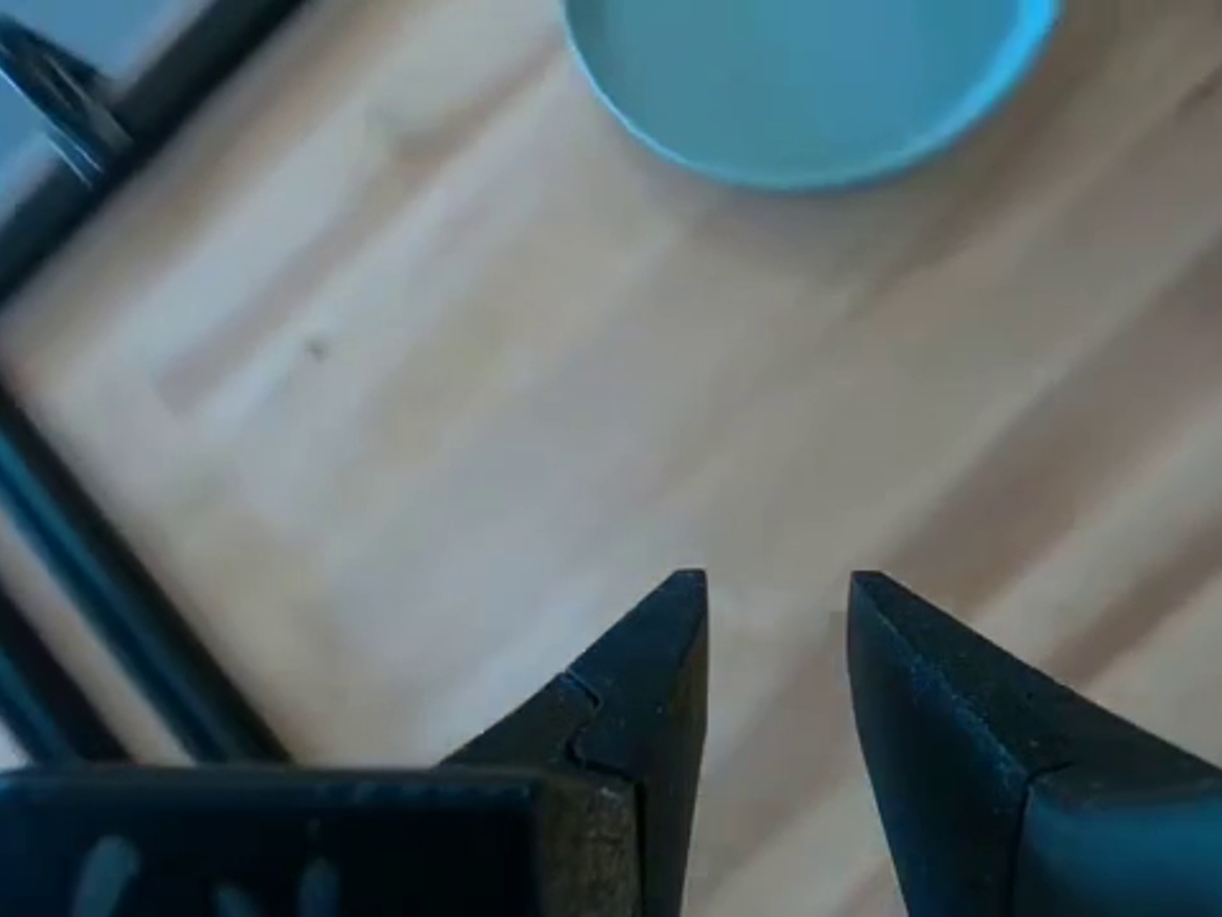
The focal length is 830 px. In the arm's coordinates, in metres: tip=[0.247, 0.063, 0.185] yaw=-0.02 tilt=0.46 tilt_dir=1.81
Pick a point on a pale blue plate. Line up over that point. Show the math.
Pale blue plate: at (790, 92)
Going straight down, the gripper lands at: (809, 565)
Error right in the picture ≈ -0.005 m
Error up in the picture ≈ 0.180 m
Picture right, in the arm's axes = (cos(yaw), sin(yaw)) = (cos(-0.02), sin(-0.02)) = (1.000, -0.020)
Picture up, in the arm's axes = (-sin(yaw), cos(yaw)) = (0.020, 1.000)
Move = error right × picture right + error up × picture up = -0.005 × (1.000, -0.020) + 0.180 × (0.020, 1.000) = (-0.001, 0.180) m
Target = tip + move = (0.247, 0.063) + (-0.001, 0.180) = (0.246, 0.243) m
Length of the move = √((-0.001)² + 0.180²) = 0.180 m
Already lined up (within 0.02 m)? 0.180 ≥ 0.02, so no
